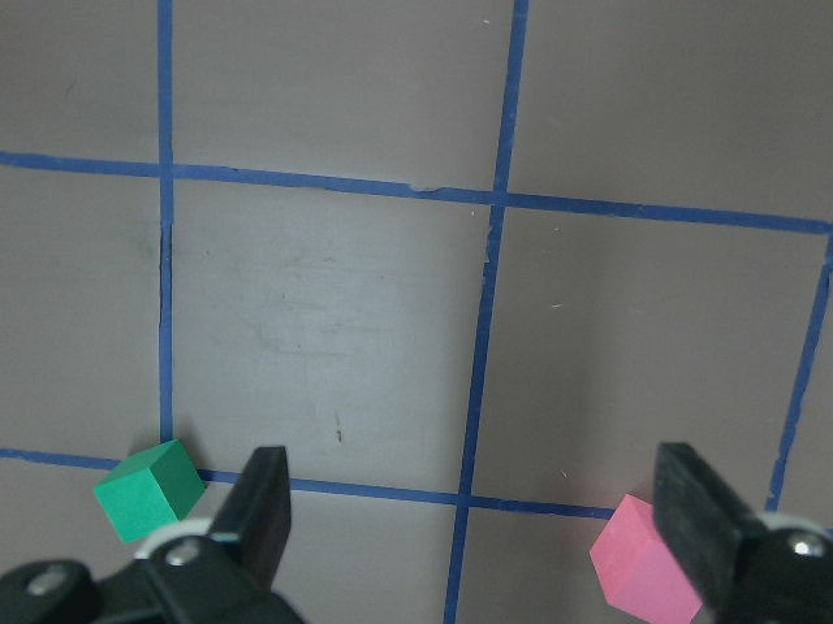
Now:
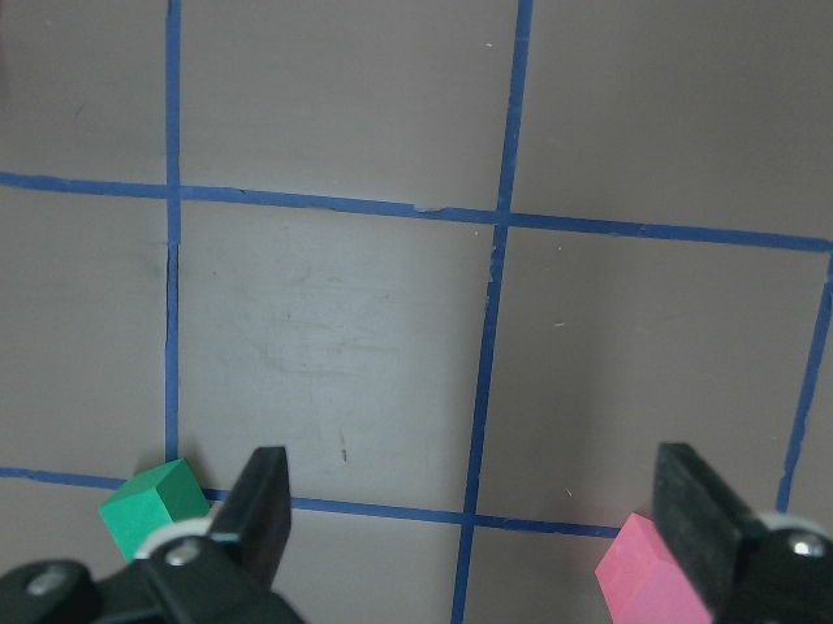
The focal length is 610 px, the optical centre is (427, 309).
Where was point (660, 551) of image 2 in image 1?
[654, 532]
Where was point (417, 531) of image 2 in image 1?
[412, 511]
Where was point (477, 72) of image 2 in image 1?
[474, 48]
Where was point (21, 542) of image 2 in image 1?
[16, 523]
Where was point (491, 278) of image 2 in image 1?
[487, 259]
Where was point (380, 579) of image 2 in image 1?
[375, 559]
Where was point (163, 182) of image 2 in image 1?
[155, 161]
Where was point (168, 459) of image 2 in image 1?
[163, 440]
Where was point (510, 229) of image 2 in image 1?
[507, 209]
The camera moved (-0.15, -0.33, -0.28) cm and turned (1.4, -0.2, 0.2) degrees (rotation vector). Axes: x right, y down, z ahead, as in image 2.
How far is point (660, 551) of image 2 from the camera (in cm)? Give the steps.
Match in image 1: (654, 532)
Lens distortion: small
With the camera's turn undone = (654, 532) rotated by (-1.4, 0.2, -0.2) degrees = (659, 549)
Shift in y = 549 − 551 = -2 px, too small to triangulate
Depth by eye ≈ 41.3 cm
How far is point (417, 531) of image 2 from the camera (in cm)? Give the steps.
Match in image 1: (412, 511)
Lens distortion: small
With the camera's turn undone = (412, 511) rotated by (-1.4, 0.2, -0.2) degrees = (415, 528)
Shift in y = 528 − 531 = -3 px, too small to triangulate
Depth by eye ≈ 47.7 cm
